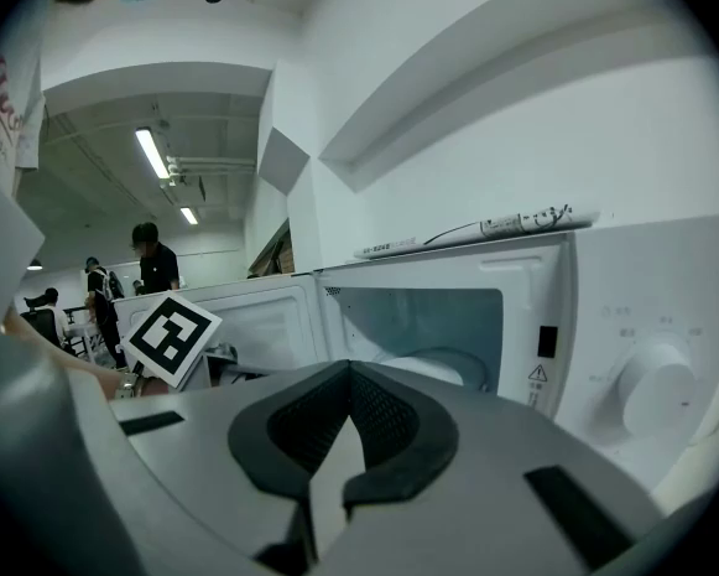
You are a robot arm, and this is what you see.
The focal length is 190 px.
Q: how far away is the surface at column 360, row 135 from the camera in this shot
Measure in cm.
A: The range from the camera to the surface at column 360, row 135 is 55.1cm.
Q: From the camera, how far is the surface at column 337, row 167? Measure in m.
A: Measured from the camera, the surface at column 337, row 167 is 0.700m away.
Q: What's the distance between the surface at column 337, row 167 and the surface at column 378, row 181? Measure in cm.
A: In the real scene, the surface at column 337, row 167 and the surface at column 378, row 181 are separated by 20.8cm, point to point.
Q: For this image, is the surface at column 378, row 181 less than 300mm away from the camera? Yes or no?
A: No.
